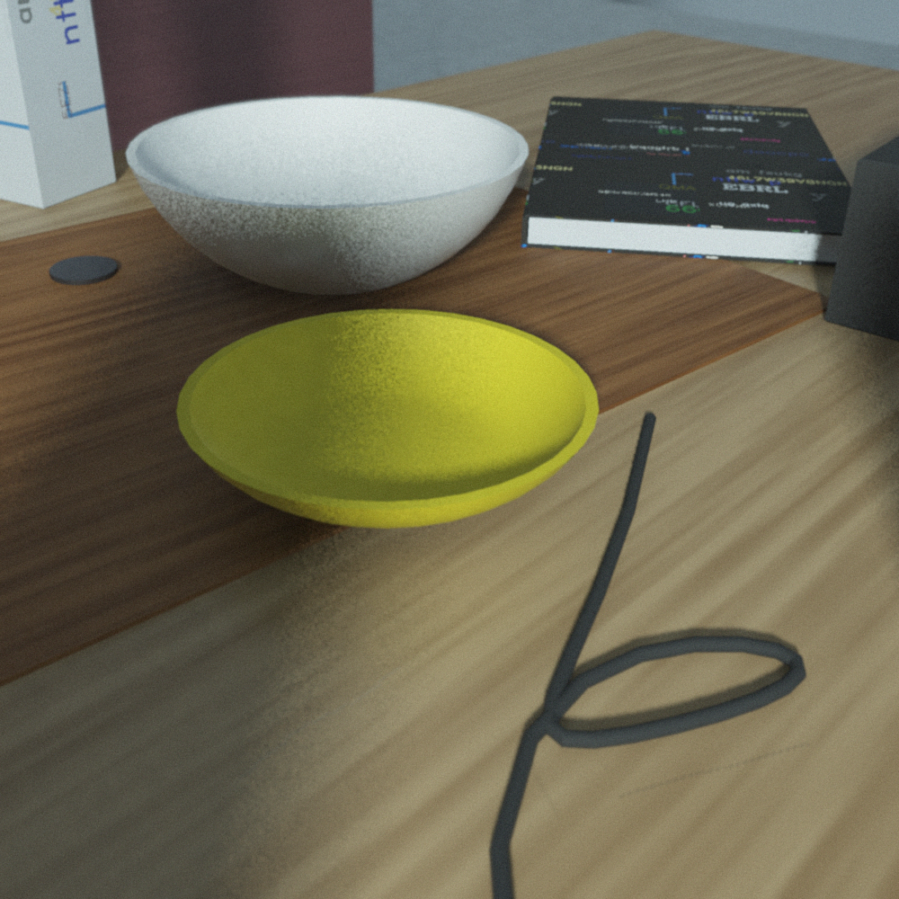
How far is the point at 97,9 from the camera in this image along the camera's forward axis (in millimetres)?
809

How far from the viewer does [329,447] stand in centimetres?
27.9

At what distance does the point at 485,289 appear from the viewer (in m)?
0.38

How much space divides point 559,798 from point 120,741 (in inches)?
3.11

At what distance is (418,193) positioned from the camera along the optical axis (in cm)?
42.3

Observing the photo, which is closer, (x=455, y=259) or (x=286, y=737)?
(x=286, y=737)

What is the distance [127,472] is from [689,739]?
0.15 meters

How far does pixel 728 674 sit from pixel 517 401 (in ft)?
0.33

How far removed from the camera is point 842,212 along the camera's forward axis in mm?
414

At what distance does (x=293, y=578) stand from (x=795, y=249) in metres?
0.25

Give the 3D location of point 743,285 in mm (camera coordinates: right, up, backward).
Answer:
(102, 57, -385)

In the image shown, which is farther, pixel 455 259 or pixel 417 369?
pixel 455 259

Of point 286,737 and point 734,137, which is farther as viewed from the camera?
point 734,137

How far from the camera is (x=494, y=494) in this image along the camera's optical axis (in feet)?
0.76

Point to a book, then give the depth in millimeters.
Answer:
(686,182), 444 millimeters

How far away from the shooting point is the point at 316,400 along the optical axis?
29.8 centimetres

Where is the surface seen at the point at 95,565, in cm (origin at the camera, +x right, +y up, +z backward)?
(-7.7, -2.5, -24.2)

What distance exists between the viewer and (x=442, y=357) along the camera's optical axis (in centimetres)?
30.8
